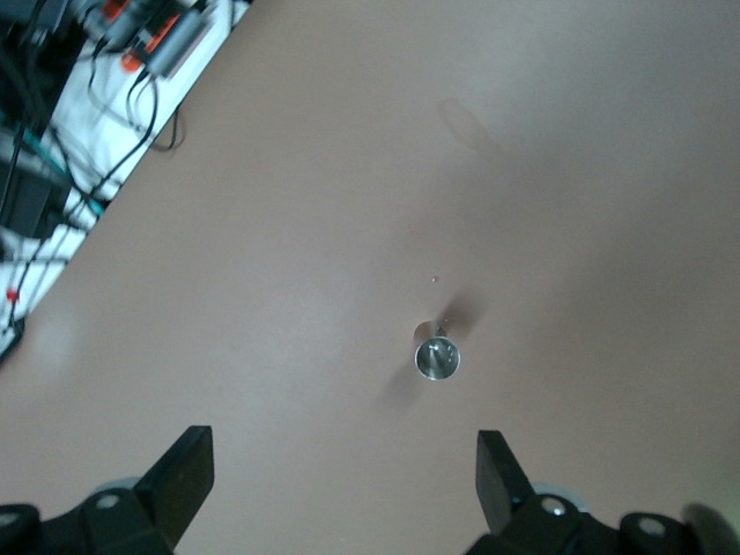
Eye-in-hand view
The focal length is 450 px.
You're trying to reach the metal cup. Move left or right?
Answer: right
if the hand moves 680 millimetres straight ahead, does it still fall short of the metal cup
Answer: no
